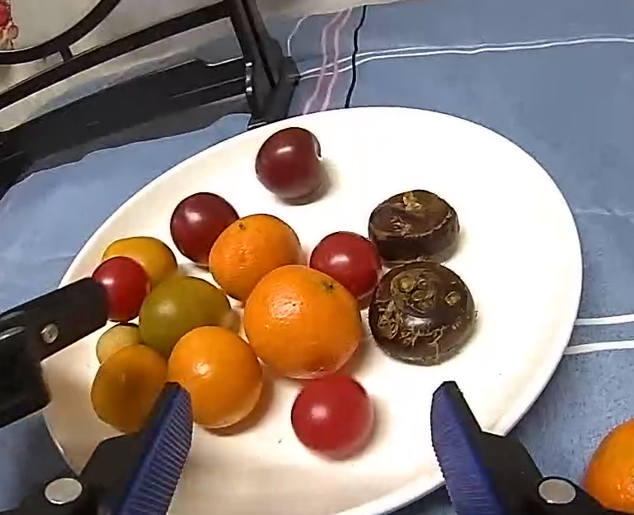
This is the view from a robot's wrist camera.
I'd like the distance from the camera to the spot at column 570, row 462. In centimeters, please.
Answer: 15.2 cm
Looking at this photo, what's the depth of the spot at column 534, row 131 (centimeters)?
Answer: 29.9 cm
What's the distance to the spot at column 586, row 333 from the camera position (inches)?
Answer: 7.4 in
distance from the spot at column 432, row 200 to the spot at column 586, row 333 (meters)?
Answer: 0.094 m
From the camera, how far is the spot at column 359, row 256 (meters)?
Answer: 0.216 m
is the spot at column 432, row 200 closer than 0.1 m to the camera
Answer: No
